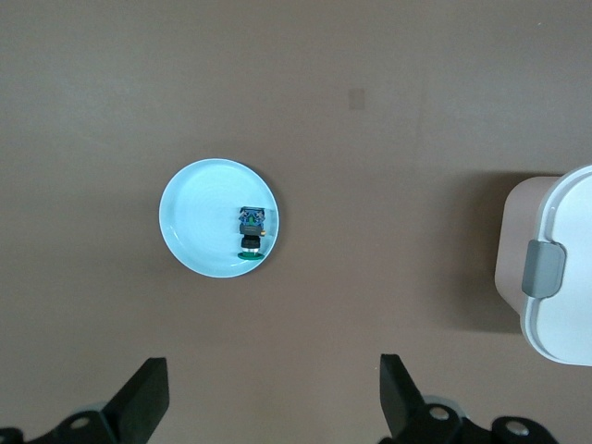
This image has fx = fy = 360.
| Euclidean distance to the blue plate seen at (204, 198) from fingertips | 0.43 meters |
